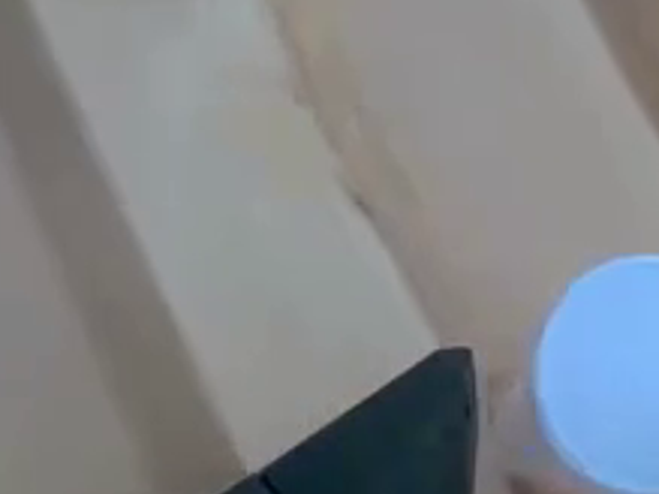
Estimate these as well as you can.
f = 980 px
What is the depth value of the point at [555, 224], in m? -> 0.169
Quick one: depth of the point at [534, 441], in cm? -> 16.2
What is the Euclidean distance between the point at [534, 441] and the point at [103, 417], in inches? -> 2.7
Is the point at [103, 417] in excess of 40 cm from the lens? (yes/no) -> No
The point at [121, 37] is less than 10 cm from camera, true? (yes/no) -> No
